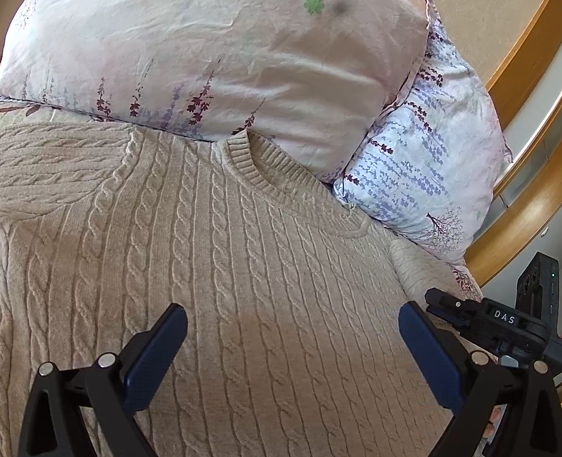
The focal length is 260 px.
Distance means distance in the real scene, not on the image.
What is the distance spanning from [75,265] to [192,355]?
0.077 metres

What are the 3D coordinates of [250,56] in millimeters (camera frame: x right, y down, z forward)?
(-29, -154, 191)

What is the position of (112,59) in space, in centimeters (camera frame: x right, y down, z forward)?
(-15.0, -14.9, 15.0)

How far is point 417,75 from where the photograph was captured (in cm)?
31.1

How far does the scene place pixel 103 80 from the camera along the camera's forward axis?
16.1 cm

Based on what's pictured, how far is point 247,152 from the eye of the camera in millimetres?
262

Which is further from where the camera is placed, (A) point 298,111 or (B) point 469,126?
(B) point 469,126

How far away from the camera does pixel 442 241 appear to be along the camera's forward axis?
16.00 inches

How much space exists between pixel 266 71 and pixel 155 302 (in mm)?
210

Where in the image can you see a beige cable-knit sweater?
[254,297]

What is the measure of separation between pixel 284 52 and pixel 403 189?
0.837ft

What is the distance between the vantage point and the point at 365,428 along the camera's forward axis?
120 mm

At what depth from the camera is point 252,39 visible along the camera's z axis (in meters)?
0.180

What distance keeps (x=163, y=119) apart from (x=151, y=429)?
0.824ft

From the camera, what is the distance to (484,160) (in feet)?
1.225

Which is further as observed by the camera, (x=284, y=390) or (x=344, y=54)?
(x=344, y=54)

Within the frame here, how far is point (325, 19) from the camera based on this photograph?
0.189 m

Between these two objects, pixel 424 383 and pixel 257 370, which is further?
pixel 424 383
